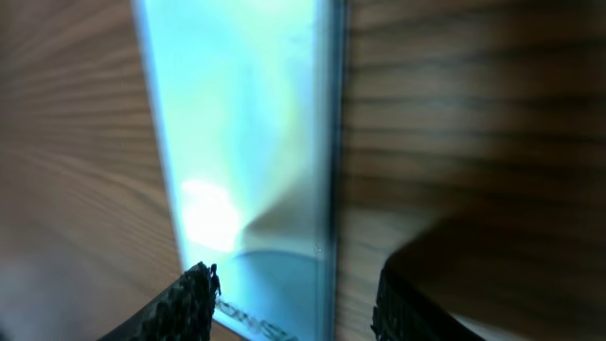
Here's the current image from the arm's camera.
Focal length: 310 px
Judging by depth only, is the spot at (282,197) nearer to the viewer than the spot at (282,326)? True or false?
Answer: true
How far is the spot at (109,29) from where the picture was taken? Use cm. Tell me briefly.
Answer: Maybe 13.2 centimeters.
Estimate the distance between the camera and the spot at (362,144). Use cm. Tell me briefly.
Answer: Approximately 8.8 centimeters.
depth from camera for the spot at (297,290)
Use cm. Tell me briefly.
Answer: It's 11.5 centimeters away.
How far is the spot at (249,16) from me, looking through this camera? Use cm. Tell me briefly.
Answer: Looks like 9.0 centimeters.
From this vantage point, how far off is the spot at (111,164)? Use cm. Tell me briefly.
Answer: Roughly 16.8 centimeters.
